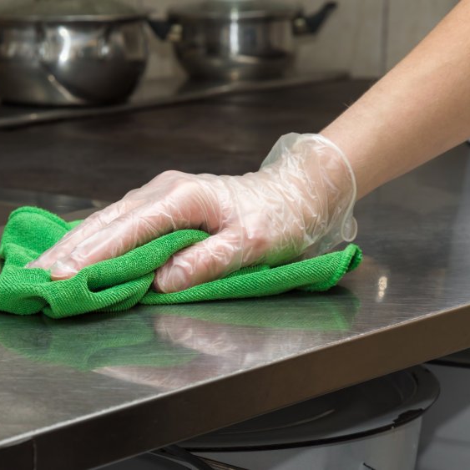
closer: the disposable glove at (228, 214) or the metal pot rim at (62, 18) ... The disposable glove.
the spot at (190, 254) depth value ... 98.6 cm.
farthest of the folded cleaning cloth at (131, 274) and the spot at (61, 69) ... The spot at (61, 69).
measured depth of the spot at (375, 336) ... 92.4 cm.
